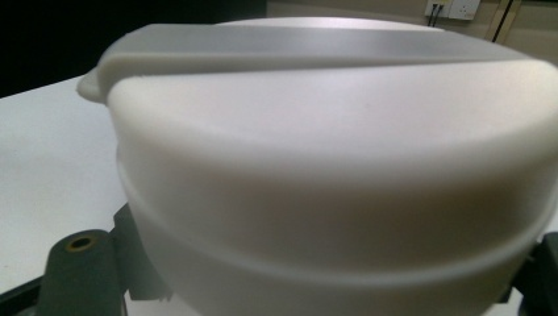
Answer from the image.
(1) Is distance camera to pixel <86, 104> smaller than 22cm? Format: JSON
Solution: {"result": false}
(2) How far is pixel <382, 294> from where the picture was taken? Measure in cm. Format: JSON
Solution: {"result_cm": 5.8}
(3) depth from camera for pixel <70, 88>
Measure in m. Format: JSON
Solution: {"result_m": 0.356}
